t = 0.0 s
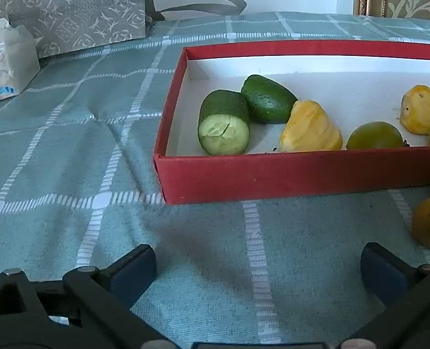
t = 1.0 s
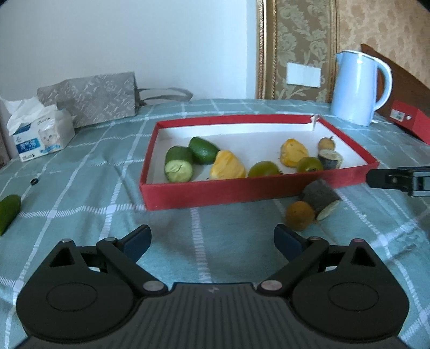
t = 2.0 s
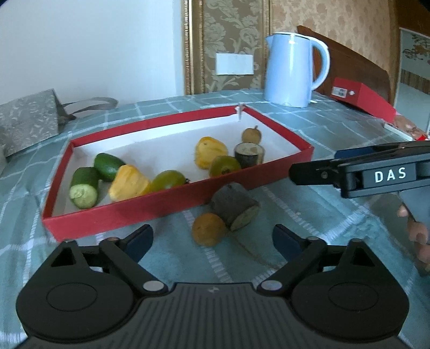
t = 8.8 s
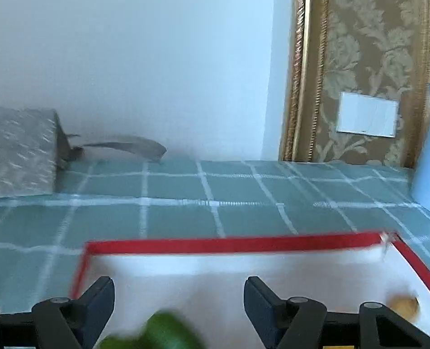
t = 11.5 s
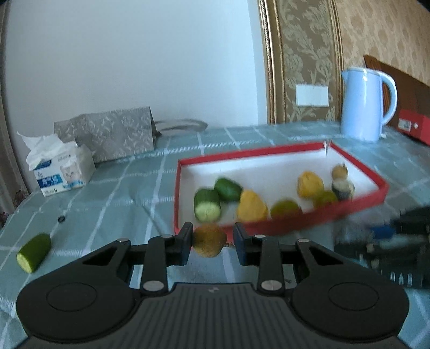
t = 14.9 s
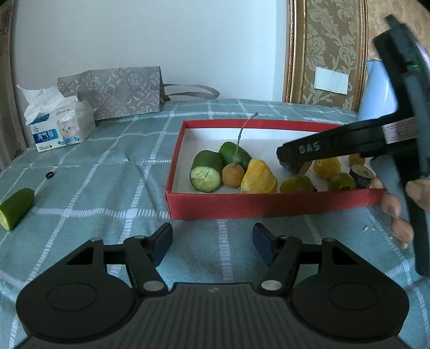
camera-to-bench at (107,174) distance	24.9 cm
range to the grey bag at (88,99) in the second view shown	40.9 cm
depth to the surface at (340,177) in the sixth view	19.5 cm
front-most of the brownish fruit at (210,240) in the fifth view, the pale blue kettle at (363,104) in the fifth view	the brownish fruit
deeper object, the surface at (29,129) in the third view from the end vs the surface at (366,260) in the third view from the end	the surface at (29,129) in the third view from the end
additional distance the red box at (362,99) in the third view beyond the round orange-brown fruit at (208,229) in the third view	41.1 cm
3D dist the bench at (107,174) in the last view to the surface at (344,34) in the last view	93.1 cm
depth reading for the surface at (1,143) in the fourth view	38.7 cm
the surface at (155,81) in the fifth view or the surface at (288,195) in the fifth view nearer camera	the surface at (288,195) in the fifth view
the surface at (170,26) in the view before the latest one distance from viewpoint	61.0 cm
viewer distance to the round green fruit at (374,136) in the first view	18.3 cm
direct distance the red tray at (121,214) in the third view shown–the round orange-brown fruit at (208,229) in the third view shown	7.9 cm
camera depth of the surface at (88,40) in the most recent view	54.8 cm
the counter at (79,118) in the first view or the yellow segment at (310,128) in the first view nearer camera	the yellow segment
